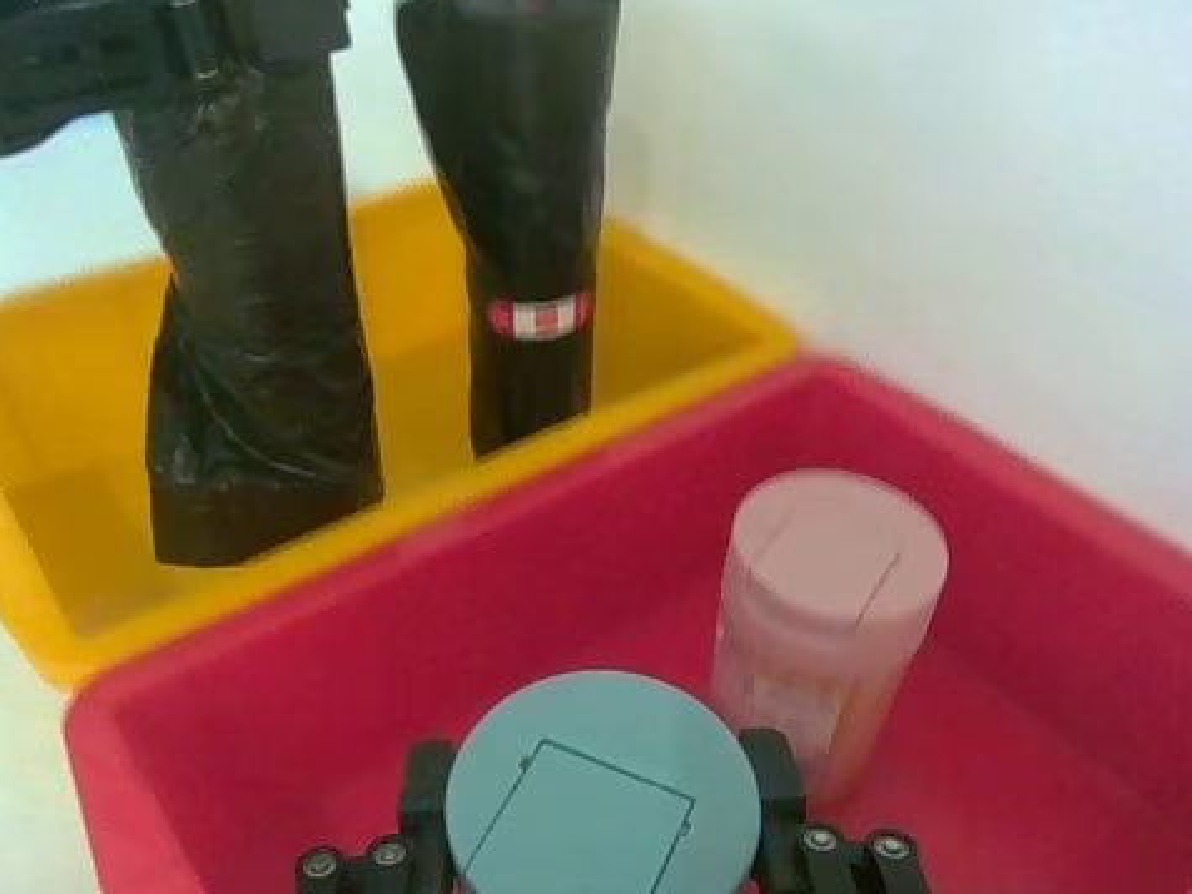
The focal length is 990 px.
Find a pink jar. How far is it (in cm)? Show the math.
Position in the image: (835, 607)
Edge pixels: (722, 582), (905, 669)
Span in pixels = √((905 - 722)² + (669 - 582)²) = 203 px
Actual span ≈ 4.5 cm
Distance from the camera = focal length × actual span / span in pixels = 990 × 4.5 / 203 = 21.9 cm
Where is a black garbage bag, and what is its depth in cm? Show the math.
Position in the image: (256, 331)
Edge pixels: (161, 322), (357, 301)
Span in pixels = √((357 - 161)² + (322 - 301)²) = 197 px
Actual span ≈ 5.1 cm
Distance from the camera = focal length × actual span / span in pixels = 990 × 5.1 / 197 = 25.6 cm
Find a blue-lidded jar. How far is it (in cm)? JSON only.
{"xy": [582, 817], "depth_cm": 14.6}
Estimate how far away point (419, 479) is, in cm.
36.7
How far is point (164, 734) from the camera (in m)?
0.22
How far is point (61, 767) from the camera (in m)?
0.27
